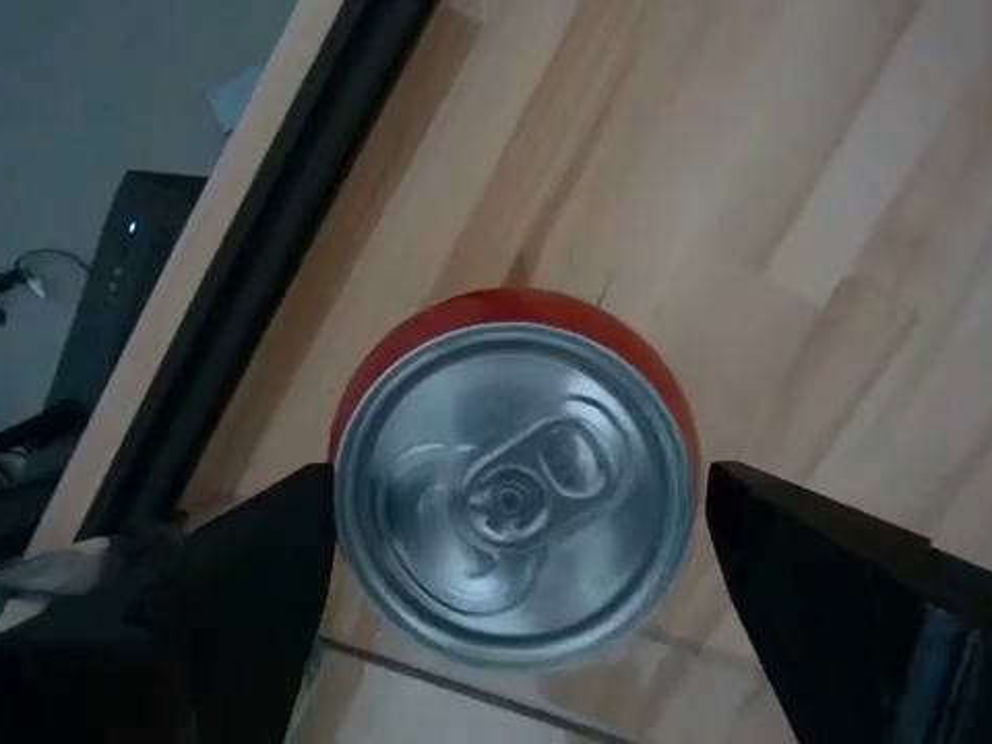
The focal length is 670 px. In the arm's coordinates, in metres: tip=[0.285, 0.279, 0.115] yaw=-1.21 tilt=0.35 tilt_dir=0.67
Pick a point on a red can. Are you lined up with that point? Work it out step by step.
Red can: at (511, 480)
Where the gripper would land: (517, 495)
Gap right in the image ≈ -0.001 m
Gap up in the image ≈ 0.004 m
Image right, in the arm's axes = (cos(yaw), sin(yaw)) = (cos(-1.21), sin(-1.21)) = (0.353, -0.936)
Image up, in the arm's axes = (-sin(yaw), cos(yaw)) = (0.936, 0.353)
Move = gap right × image right + gap up × image up = -0.001 × (0.353, -0.936) + 0.004 × (0.936, 0.353) = (0.003, 0.002) m
Target = tip + move = (0.285, 0.279) + (0.003, 0.002) = (0.288, 0.281) m
Length of the move = √(0.003² + 0.002²) = 0.004 m
Lined up (within 0.02 m)? 0.004 < 0.02, so yes
